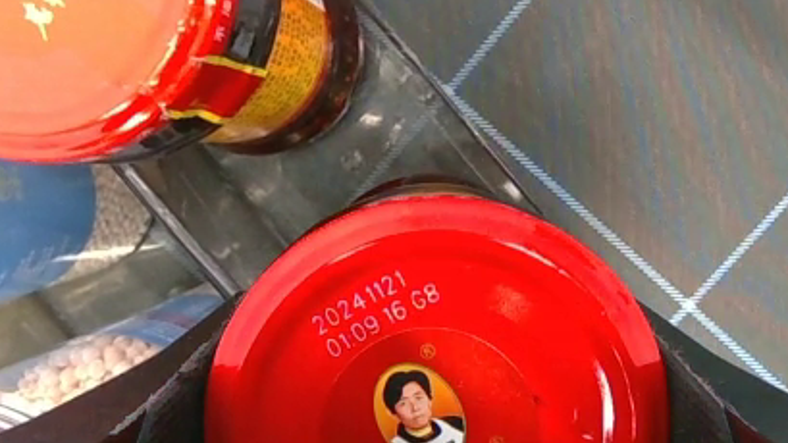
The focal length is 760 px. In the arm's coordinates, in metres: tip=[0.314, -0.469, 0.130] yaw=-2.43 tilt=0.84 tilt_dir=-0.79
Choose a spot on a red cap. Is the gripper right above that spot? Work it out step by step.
Red cap: at (440, 413)
Spot straight below the gripper: (435, 316)
Gap right in the image ≈ 0.004 m
Gap up in the image ≈ -0.006 m
Image right, in the arm's axes = (cos(yaw), sin(yaw)) = (cos(-2.43), sin(-2.43)) = (-0.757, -0.653)
Image up, in the arm's axes = (-sin(yaw), cos(yaw)) = (0.653, -0.757)
Move = gap right * image right + gap up * image up = 0.004 * (-0.757, -0.653) + (-0.006) * (0.653, -0.757) = (-0.007, 0.002) m
New position = tip + move = (0.314, -0.469) + (-0.007, 0.002) = (0.307, -0.467) m
Length of the move = sqrt((-0.007)^2 + 0.002^2) = 0.007 m
Lined up (within 0.02 m)? 0.007 < 0.02, so yes
